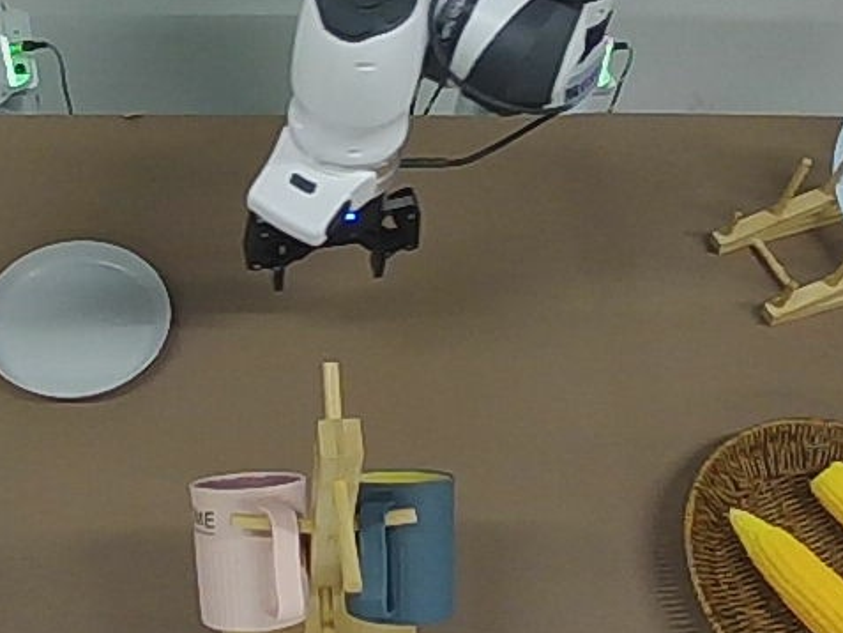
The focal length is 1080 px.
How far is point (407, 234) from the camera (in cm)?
93.8
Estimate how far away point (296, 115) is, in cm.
79.0
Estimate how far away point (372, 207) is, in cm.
86.3
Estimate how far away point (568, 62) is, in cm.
75.1
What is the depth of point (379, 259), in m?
0.969
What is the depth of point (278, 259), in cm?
93.8
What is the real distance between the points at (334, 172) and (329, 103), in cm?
7.1
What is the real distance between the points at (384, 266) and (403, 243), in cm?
4.5
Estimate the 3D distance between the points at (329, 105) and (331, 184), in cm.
7.5
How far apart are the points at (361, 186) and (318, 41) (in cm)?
13.3
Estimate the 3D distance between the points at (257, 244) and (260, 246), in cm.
0.5
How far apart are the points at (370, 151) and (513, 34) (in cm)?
12.7
